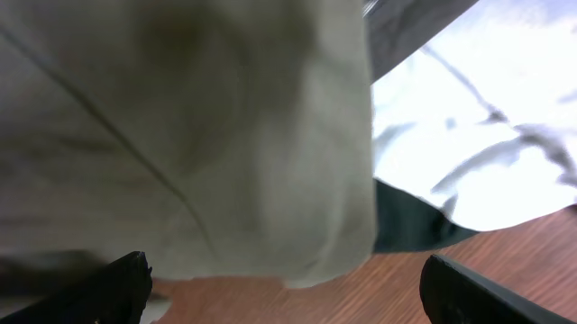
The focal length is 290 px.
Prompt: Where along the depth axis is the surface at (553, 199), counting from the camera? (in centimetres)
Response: About 13.1 cm from the camera.

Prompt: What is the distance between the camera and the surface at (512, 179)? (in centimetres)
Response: The depth is 13.2 cm.

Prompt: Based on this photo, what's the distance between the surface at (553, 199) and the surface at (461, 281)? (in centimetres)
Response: Roughly 9.5 cm in a straight line.

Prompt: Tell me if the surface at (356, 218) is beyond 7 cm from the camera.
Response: Yes.

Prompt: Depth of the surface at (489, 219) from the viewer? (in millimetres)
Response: It's about 144 mm away.

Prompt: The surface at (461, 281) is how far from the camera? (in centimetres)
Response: 7.5 cm, roughly.

